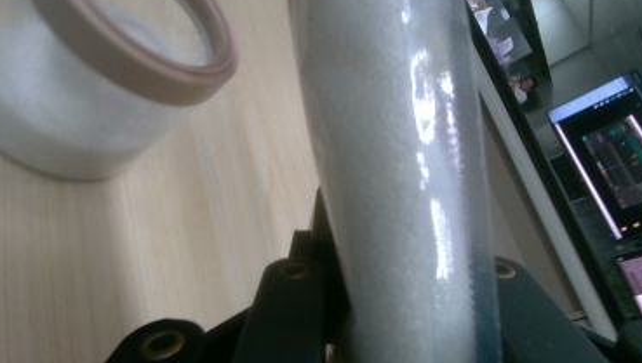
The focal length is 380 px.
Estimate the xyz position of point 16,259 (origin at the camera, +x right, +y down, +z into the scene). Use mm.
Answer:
(-122, 31, 155)

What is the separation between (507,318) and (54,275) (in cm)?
17.7

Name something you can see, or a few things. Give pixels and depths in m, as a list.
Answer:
- beige-rimmed jar [101, 72]: 0.135 m
- bag [406, 150]: 0.060 m

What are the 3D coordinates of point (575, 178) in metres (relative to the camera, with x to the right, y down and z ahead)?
(1.961, -0.027, 2.811)

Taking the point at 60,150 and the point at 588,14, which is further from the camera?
the point at 588,14

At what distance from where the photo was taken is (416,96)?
6.0cm

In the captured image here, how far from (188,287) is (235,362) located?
0.554 feet

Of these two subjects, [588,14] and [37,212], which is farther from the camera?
[588,14]

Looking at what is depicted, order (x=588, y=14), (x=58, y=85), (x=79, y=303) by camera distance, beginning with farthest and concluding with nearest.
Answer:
(x=588, y=14) > (x=79, y=303) > (x=58, y=85)

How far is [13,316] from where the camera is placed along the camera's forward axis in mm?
147

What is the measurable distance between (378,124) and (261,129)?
0.266 metres

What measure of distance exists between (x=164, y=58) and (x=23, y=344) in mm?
120

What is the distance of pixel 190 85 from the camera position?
143mm

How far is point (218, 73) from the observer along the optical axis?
151mm

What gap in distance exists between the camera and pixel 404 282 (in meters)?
0.061

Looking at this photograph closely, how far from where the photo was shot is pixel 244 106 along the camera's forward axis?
314mm

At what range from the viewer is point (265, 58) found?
1.219 feet

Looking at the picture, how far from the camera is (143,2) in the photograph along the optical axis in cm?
27.8
